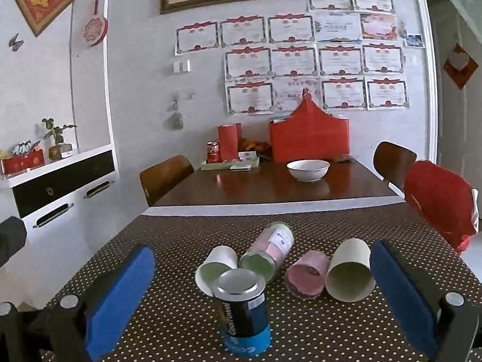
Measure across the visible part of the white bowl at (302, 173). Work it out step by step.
True size ≈ 14.8 cm
Opposite edges: (289, 170), (327, 170)
Apparent size = 327 − 289 = 38 px
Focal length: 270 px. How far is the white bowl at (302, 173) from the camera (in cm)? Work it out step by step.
Depth = focal length × true size ÷ apparent size = 270 × 14.8 ÷ 38 = 105.2 cm
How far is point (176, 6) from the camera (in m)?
1.417
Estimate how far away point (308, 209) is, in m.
0.773
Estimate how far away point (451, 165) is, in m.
2.173
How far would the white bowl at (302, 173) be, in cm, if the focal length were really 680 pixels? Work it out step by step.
Depth = focal length × true size ÷ apparent size = 680 × 14.8 ÷ 38 = 264.8 cm
